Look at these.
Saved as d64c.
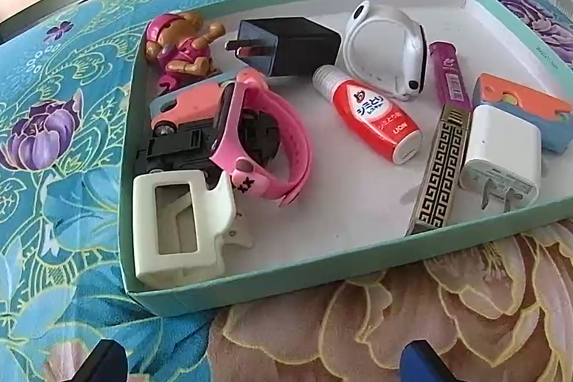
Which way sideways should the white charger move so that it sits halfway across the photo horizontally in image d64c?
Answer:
left
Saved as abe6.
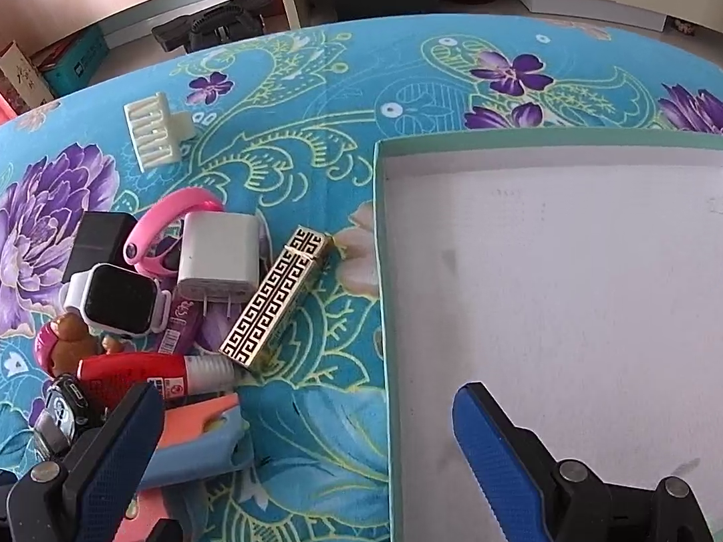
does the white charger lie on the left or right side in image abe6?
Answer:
left
